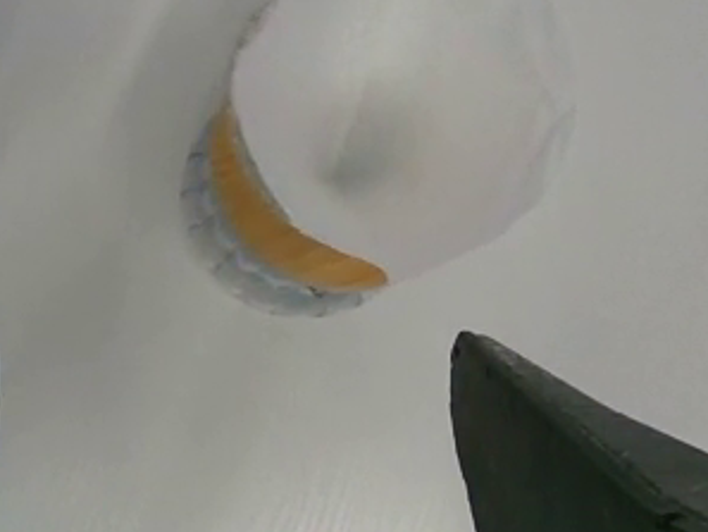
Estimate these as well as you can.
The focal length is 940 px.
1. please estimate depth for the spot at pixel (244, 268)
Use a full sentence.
The photo places the spot at pixel (244, 268) at a depth of 40.1 cm.
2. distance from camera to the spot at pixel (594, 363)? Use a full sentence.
The spot at pixel (594, 363) appears at a camera distance of 45.7 cm.
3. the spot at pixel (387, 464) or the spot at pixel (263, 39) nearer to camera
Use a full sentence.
When the spot at pixel (387, 464) and the spot at pixel (263, 39) are compared by distance to the camera, the closer is the spot at pixel (263, 39).
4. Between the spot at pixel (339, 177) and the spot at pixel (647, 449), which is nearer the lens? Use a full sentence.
In this photo, of the spot at pixel (647, 449) and the spot at pixel (339, 177), the one closer to the camera is the spot at pixel (647, 449).
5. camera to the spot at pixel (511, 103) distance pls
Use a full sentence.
From the look of it, the spot at pixel (511, 103) is 29.0 cm from the camera.
